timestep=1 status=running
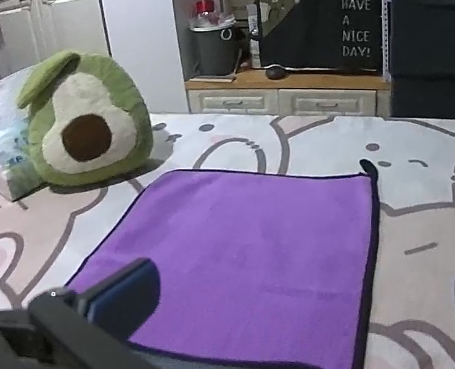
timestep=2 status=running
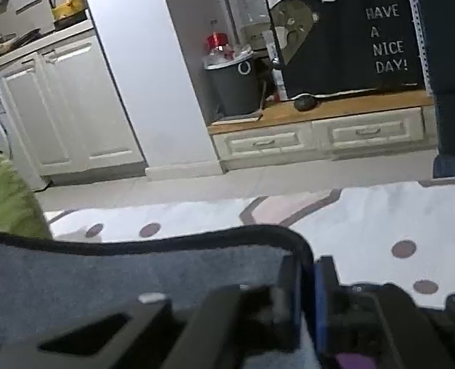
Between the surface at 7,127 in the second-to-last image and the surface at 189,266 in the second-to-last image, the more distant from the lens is the surface at 7,127 in the second-to-last image.
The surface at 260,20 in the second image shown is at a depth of two hundred twenty-three centimetres.
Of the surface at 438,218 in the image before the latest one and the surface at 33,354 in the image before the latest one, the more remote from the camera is the surface at 438,218 in the image before the latest one.
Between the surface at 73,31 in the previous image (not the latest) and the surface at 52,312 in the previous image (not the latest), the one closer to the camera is the surface at 52,312 in the previous image (not the latest).
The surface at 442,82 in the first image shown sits one hundred fifteen centimetres from the camera.
